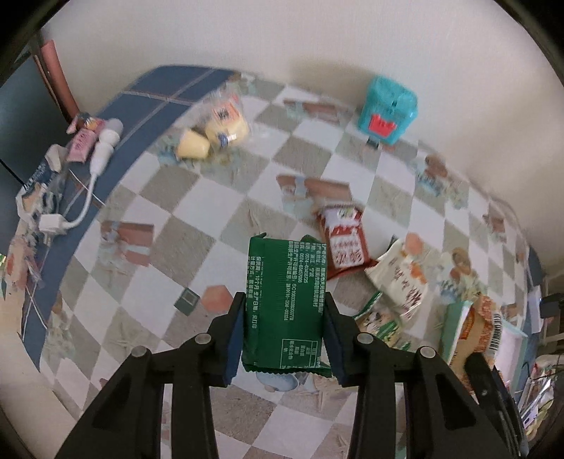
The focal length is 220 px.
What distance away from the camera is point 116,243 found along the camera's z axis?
0.208 m

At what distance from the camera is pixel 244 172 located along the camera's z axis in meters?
0.255

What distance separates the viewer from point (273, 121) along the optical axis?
29.4 centimetres

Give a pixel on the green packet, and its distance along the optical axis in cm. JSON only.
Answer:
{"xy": [285, 307], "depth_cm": 10.3}

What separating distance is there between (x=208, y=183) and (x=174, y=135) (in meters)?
0.120

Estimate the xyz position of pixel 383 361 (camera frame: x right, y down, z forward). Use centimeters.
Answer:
(3.6, 4.1, 6.1)

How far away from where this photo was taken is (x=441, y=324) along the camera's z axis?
0.208 meters

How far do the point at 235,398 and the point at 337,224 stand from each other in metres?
0.204

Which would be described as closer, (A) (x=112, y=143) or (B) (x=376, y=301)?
(B) (x=376, y=301)

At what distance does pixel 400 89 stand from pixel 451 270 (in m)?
0.280

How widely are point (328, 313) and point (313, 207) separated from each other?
0.543 feet

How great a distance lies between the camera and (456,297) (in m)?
0.222

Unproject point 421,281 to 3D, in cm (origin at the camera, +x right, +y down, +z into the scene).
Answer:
(15.9, 4.3, 20.5)

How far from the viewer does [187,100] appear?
0.305 m

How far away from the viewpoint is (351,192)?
25.8 centimetres

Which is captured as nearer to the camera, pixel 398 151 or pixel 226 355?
pixel 226 355

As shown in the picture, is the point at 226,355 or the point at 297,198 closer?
the point at 226,355

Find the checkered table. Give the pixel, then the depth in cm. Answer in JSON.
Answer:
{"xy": [148, 211], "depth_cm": 22.6}

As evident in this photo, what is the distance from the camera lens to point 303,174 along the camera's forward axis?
10.27 inches
